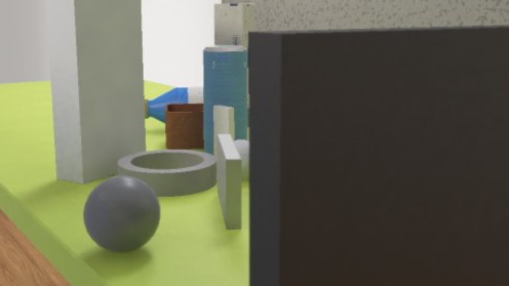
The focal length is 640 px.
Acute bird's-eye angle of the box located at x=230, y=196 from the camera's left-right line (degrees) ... 83 deg
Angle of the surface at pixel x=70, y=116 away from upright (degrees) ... 0 deg
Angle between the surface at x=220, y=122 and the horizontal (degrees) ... 90 deg
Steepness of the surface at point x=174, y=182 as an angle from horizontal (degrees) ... 90 deg
